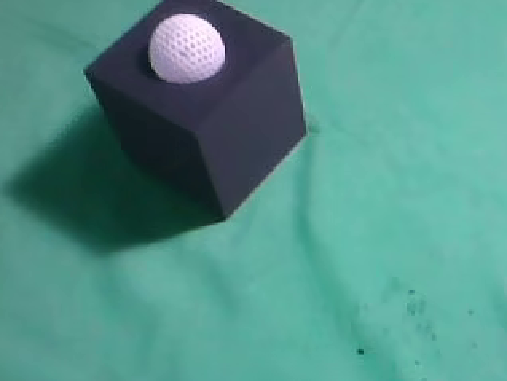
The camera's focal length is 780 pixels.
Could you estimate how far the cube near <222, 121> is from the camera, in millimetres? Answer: 417 millimetres
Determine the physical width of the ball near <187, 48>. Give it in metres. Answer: 0.039 metres
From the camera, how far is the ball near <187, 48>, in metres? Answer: 0.412 metres
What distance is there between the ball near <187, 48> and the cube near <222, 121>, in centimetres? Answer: 4.1 centimetres
